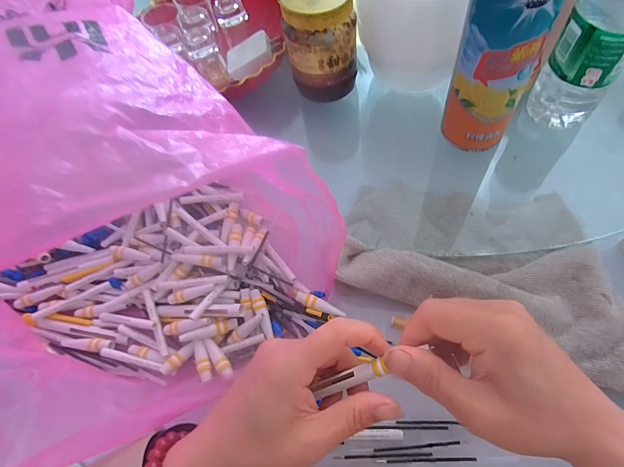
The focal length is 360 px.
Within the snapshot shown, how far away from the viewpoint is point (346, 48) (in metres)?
0.36

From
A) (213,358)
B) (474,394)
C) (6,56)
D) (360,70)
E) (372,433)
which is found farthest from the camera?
(360,70)

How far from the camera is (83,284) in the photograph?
35.8cm

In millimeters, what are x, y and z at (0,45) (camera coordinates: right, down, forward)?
(-188, -115, 236)

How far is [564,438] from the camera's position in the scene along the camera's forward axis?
6.61 inches

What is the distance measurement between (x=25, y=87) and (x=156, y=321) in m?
0.19

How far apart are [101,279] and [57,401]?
0.12m

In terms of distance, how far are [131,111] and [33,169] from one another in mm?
56

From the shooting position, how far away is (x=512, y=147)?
420 millimetres

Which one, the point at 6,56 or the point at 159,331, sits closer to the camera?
the point at 6,56

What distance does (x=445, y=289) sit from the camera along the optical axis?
0.28m

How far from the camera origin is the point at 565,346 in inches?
10.24

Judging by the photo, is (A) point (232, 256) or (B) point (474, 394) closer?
(B) point (474, 394)

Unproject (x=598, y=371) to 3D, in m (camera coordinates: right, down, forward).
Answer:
(0.214, 0.103, 0.247)

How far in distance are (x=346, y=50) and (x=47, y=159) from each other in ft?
0.94

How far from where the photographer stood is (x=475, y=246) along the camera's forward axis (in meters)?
0.32

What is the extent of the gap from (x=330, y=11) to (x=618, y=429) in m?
0.37

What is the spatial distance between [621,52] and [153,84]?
1.188 feet

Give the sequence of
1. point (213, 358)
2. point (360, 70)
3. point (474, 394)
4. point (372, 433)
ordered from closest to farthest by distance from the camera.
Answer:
1. point (474, 394)
2. point (372, 433)
3. point (213, 358)
4. point (360, 70)

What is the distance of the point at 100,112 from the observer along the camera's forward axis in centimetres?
19.3

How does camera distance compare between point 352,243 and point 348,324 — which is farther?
point 352,243

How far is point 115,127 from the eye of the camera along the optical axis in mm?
194

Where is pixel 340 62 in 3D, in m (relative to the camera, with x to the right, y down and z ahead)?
(0.031, -0.178, 0.368)
